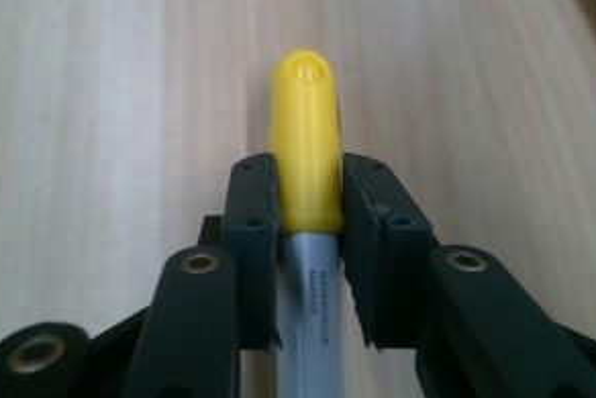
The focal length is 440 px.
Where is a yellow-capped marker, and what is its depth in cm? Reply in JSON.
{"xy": [305, 133], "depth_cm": 9.5}
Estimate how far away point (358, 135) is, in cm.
12.1
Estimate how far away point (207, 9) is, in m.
0.129
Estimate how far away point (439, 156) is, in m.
0.120
